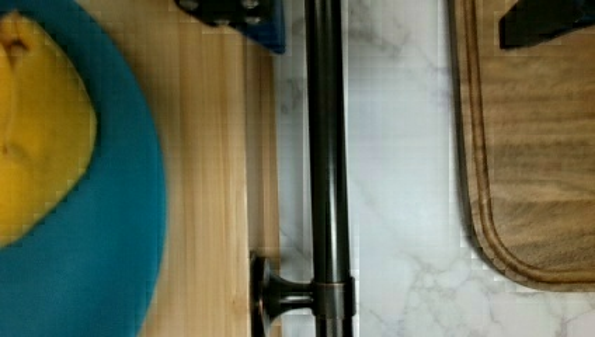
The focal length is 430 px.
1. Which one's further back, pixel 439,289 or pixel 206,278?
pixel 439,289
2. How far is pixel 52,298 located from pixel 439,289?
roughly 0.252 m
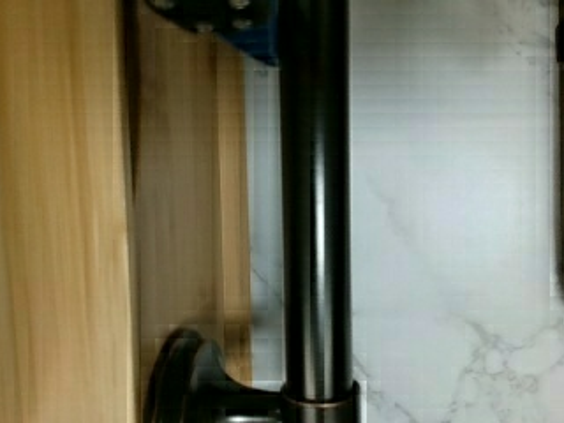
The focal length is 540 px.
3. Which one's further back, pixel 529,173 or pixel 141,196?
pixel 529,173
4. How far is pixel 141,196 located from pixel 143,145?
roughly 0.014 m
